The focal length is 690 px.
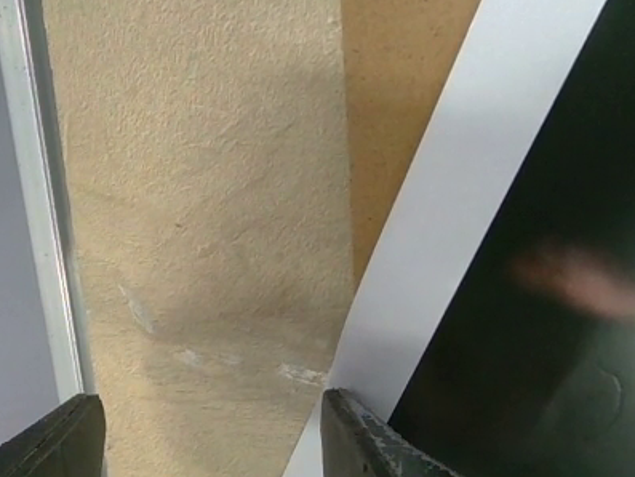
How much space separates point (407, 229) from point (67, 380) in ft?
0.401

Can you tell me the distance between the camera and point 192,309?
0.502 ft

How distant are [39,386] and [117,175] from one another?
107 mm

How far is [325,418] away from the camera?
0.141 meters

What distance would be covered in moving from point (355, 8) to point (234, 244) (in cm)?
5.2

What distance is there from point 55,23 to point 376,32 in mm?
67

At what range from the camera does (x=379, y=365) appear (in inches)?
5.57

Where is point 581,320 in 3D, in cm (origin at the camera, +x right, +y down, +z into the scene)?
(4.6, 1.5, 12.5)

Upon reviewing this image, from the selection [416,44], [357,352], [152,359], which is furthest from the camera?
[152,359]

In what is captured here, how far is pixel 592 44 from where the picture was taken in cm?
11.0

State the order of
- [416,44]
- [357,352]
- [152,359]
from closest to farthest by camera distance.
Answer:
[416,44] < [357,352] < [152,359]

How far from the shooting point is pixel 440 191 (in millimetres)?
125

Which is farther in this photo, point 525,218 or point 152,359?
point 152,359

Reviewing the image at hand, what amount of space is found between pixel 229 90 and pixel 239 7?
0.049ft

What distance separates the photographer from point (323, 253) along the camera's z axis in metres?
0.138

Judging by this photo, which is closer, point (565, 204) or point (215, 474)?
point (565, 204)

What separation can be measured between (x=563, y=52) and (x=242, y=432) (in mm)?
106

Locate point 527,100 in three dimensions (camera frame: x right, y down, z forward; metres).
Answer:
(0.033, -0.022, 0.115)

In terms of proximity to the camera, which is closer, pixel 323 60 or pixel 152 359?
pixel 323 60

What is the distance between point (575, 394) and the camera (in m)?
0.130

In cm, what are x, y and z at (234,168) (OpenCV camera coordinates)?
(-1.7, -1.4, 13.7)

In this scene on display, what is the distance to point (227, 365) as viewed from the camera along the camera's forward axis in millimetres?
155

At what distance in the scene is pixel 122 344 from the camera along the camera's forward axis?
6.44 inches
